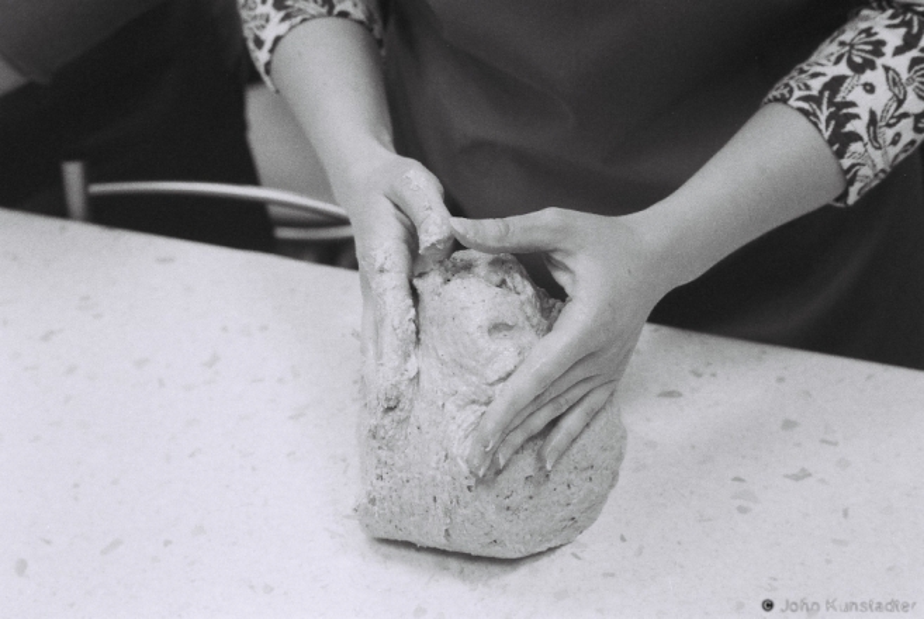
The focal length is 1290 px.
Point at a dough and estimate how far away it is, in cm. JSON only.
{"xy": [453, 405], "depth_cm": 74.1}
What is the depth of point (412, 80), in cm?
92.0
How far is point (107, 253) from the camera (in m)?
0.945
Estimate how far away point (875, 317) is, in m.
0.937
